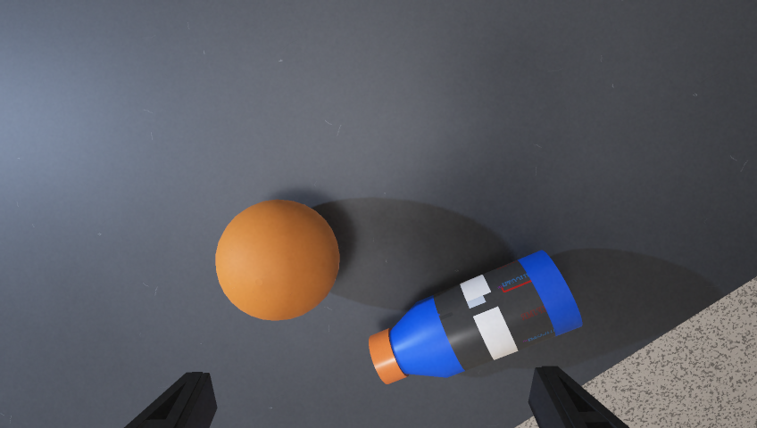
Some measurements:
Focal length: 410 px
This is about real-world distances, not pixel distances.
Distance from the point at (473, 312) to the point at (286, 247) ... 10.5 cm
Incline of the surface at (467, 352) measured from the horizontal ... 7 deg
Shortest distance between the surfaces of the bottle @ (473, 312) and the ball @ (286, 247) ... 4.0 cm
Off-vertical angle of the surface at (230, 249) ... 51 deg
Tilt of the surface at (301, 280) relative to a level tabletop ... 36 deg
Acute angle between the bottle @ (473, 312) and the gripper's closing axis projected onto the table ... 26 deg
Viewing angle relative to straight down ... 13 deg
